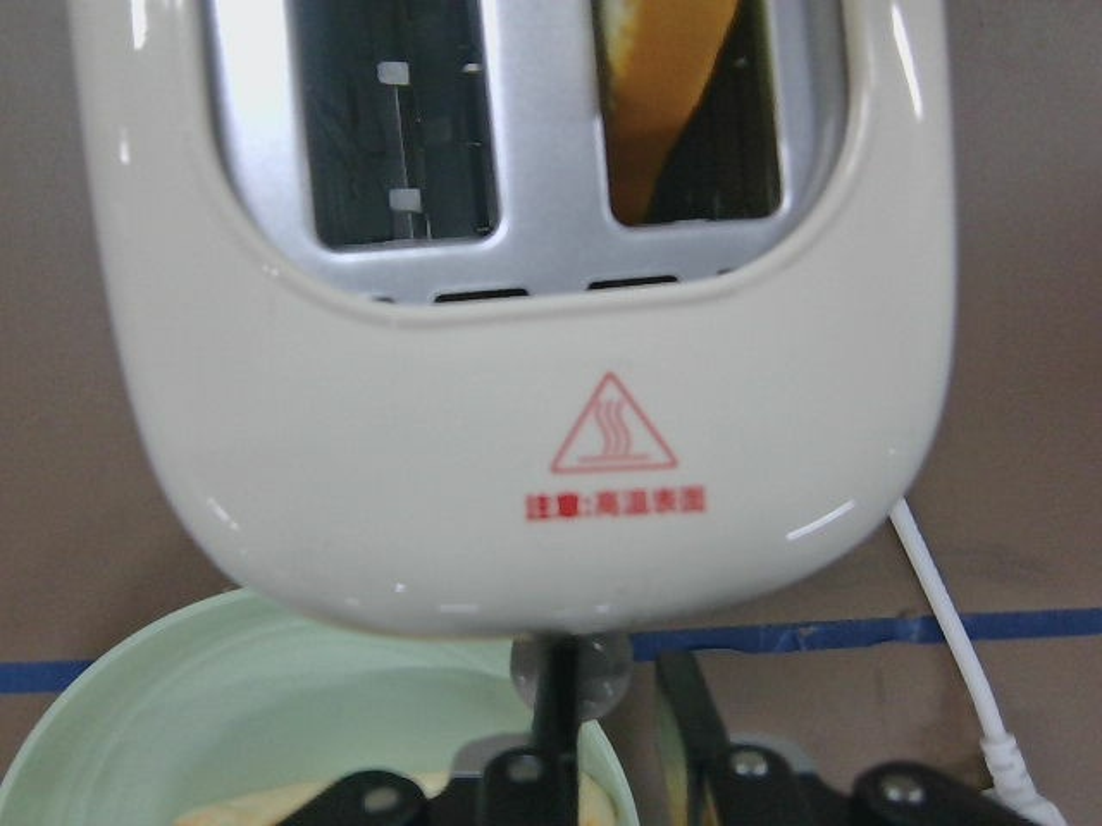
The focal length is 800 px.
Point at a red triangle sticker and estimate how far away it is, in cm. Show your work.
Position in the image: (613, 437)
Opposite edges: (610, 372), (614, 470)
Apparent size = √((614 − 610)² + (470 − 372)²) = 98 px
Actual size ≈ 1.4 cm
Depth = focal length × actual size / apparent size = 800 × 1.4 / 98 = 11.4 cm
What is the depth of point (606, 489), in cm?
11.1
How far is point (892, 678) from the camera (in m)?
0.280
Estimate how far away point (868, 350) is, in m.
0.115
